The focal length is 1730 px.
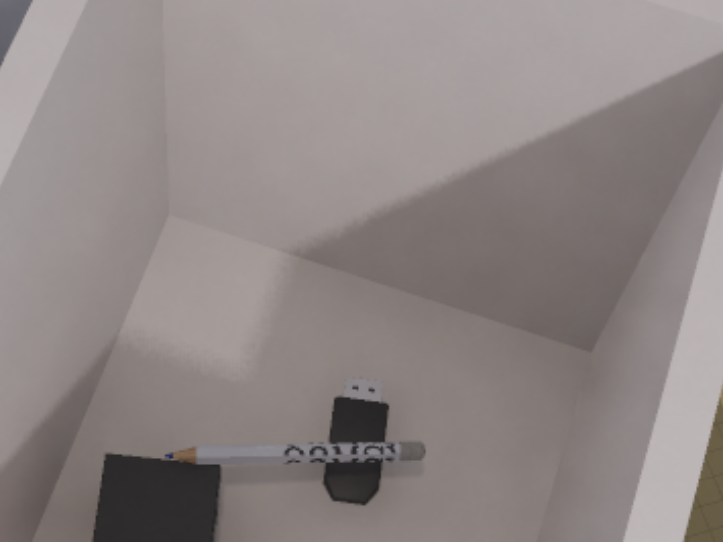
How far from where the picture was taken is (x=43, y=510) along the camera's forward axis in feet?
2.031

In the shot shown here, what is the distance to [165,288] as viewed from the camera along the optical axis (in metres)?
0.665

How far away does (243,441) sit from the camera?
0.640 m

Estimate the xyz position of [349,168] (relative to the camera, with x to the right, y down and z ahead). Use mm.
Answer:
(-4, -36, 604)

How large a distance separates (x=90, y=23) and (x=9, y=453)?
0.145 meters

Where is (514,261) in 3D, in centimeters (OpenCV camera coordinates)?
(5.5, -0.3, 62.5)

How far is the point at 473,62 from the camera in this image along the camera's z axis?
0.526 metres

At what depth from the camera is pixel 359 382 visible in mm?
648

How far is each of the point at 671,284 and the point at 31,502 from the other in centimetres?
24.1

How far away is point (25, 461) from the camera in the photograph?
0.563 metres

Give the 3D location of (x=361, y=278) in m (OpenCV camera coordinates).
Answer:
(0.000, 0.003, 0.674)

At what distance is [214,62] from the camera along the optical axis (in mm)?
571

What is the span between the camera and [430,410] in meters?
0.652

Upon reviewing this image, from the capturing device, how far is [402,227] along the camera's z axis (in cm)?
62.9
